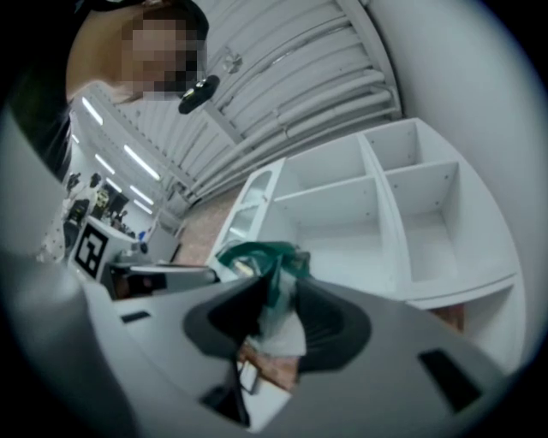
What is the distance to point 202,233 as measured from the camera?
66.97 inches

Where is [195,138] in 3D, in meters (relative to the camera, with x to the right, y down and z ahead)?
(-1.352, -1.312, 1.756)

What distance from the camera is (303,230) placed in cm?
65.2

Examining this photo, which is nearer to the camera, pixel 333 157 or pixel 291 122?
pixel 333 157

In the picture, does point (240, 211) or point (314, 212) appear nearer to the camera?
point (314, 212)

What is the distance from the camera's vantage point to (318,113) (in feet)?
3.016

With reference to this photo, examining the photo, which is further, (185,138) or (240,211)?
(185,138)

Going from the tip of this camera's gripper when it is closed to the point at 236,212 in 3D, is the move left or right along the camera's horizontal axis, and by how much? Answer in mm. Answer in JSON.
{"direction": "left", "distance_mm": 199}

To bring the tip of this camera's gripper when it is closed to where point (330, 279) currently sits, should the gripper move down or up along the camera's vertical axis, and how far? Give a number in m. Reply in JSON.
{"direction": "down", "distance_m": 0.191}

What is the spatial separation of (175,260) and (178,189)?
1.995 metres

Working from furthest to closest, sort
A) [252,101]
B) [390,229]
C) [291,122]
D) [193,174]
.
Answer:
[193,174], [252,101], [291,122], [390,229]

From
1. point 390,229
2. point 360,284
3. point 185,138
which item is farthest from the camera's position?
point 185,138

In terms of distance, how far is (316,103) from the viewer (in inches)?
31.43

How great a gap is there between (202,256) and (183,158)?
7.139 feet

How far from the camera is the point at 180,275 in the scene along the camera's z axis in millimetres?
116

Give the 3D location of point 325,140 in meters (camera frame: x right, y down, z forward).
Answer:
(0.470, -0.729, 1.093)

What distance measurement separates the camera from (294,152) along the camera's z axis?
4.240 ft

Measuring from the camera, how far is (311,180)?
2.470 feet

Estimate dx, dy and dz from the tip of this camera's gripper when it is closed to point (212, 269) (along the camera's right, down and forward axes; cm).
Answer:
(-7.9, 1.7, 5.0)

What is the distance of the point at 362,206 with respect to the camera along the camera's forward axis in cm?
42.0

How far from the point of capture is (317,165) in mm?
661

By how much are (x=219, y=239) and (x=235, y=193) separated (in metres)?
1.268

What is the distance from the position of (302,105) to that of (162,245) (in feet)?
9.028

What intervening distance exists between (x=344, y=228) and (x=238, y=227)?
1.550 feet

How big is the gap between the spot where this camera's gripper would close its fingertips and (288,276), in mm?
18

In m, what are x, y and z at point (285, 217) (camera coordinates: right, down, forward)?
(0.041, 0.005, 0.599)

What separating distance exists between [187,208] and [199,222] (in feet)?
5.766
